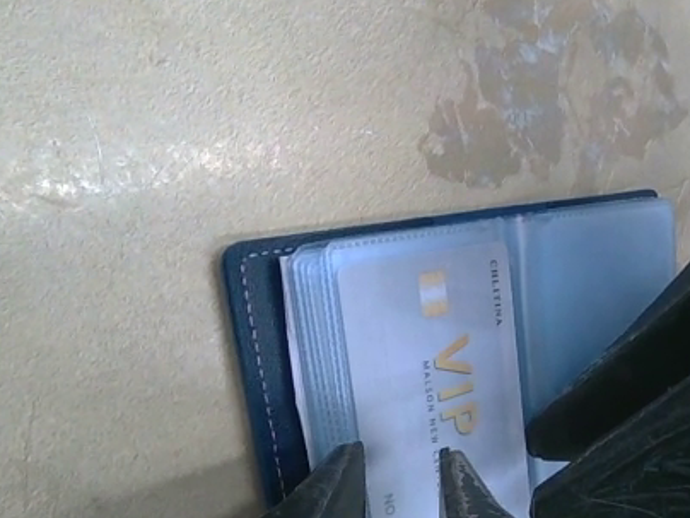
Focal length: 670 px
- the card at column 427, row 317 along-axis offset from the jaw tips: 4 cm
